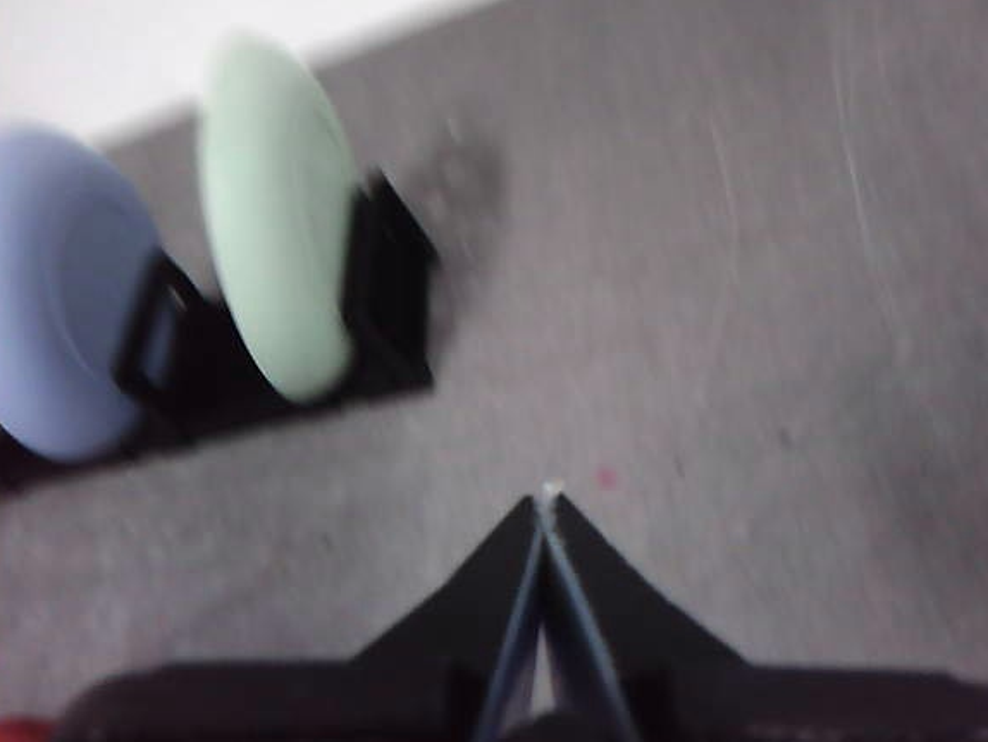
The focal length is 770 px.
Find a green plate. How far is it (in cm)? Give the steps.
Location: (276, 152)
Edges: (277, 47), (277, 388)
Span in pixels = 388 - 47 = 341 px
Physical span ~ 16.6 cm
Depth = focal length * physical span / span in pixels = 770 * 16.6 / 341 = 37.5 cm
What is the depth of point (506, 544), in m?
0.11
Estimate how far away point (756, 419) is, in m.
0.38
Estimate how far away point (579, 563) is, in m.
0.10
